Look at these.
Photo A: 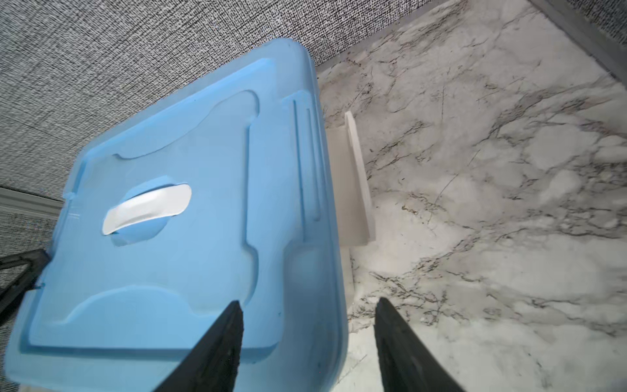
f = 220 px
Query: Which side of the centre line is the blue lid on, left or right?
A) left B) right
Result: A
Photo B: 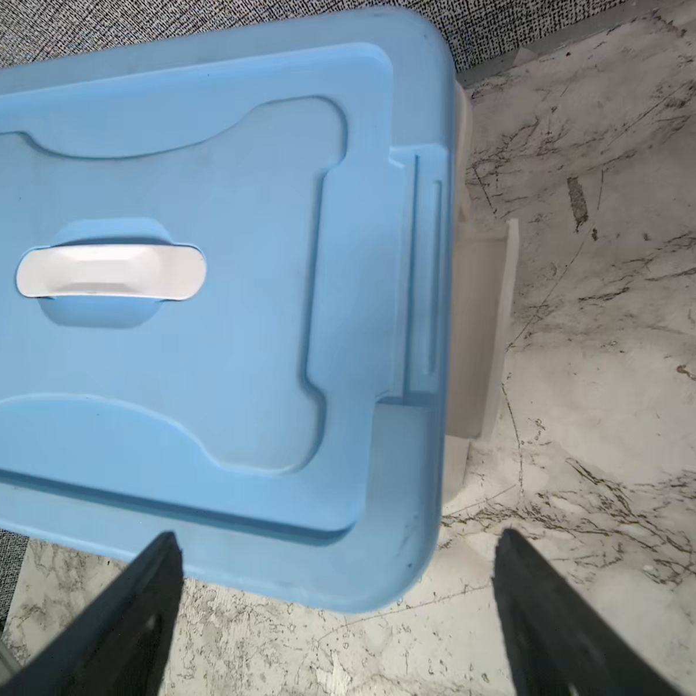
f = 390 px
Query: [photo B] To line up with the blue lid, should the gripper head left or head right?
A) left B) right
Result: A
